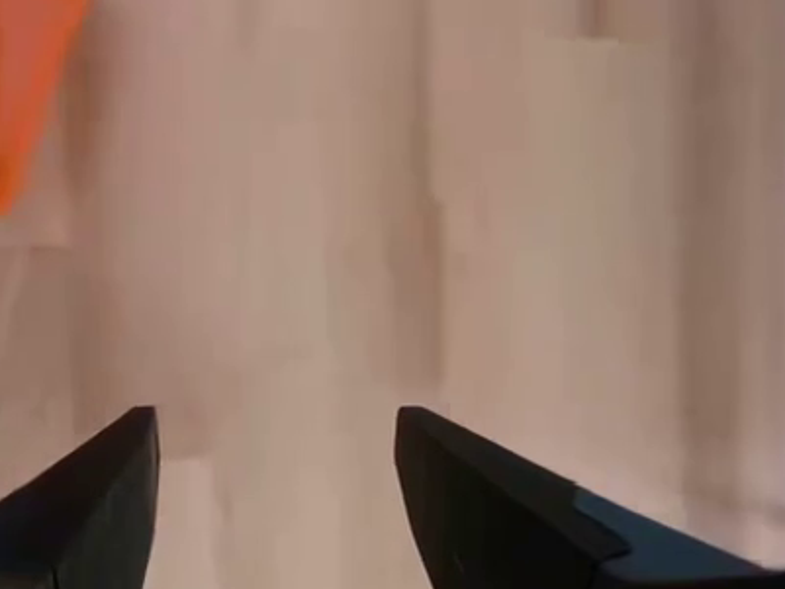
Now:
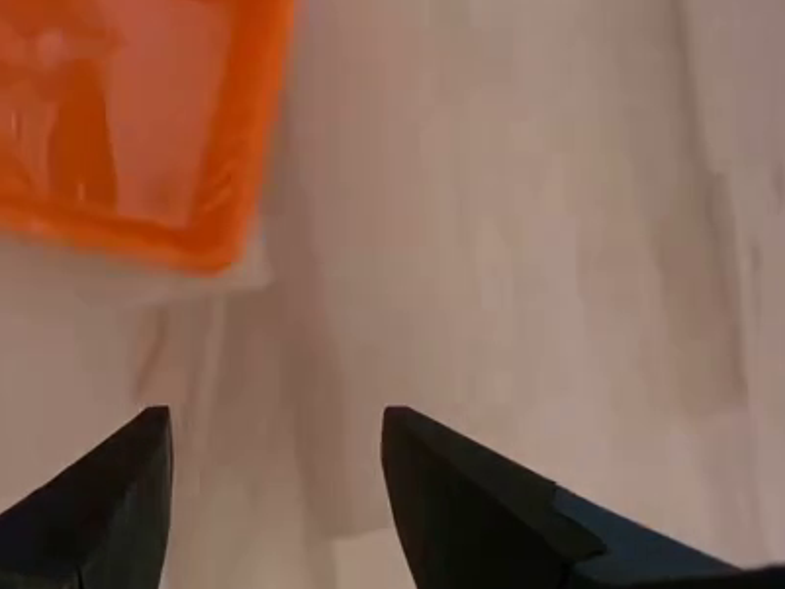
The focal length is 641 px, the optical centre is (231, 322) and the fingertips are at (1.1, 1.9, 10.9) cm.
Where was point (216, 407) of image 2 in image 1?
[10, 339]
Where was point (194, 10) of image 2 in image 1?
out of view
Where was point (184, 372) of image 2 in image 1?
out of view
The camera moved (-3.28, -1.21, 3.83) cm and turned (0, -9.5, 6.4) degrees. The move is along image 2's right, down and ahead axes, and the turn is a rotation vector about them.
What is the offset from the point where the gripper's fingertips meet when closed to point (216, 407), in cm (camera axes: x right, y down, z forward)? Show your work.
Match in image 1: (10, 339)
Lens distortion: small
Without the rotation = (10, 339) rotated by (0, 9.5, -6.4) degrees = (126, 356)
Shift in x = 126 - 216 = -90 px
Pixels from centre = 126 - 231 = -105 px
Depth = (focal length * move right - pixels from centre * move ahead) / shift = (641 * (-3.28) - (-105) * 3.83) / (-90) = (-2102.48 - (-402.15)) / (-90) = -1700.33 / (-90) = 18.9 cm
Right of the camera = (x - centre x) * depth / focal length = (216 - 231) * 18.9 / 641 = -0.4 cm
Down from the camera = (y - centre y) * depth / focal length = (407 - 322) * 18.9 / 641 = 2.5 cm
Offset = (right, down, depth) - fingertips = (-0.4, 2.5, 18.9) - (1.1, 1.9, 10.9) = (-1.5, 0.6, 8.0) cm
Would closing now pinch that exact spot? no
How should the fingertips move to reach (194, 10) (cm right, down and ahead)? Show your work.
Match in image 1: out of view, so can't triangulate
Depth by eye ~ 18.5 cm
Right of the camera = (x - centre x) * depth / focal length = (194 - 231) * 18.5 / 641 = -1.1 cm
Down from the camera = (y - centre y) * depth / focal length = (10 - 322) * 18.5 / 641 = -9.0 cm
Offset = (right, down, depth) - fingertips = (-1.1, -9.0, 18.5) - (1.1, 1.9, 10.9) = (-2.2, -10.9, 7.6) cm
Would closing now pinch that exact spot? no
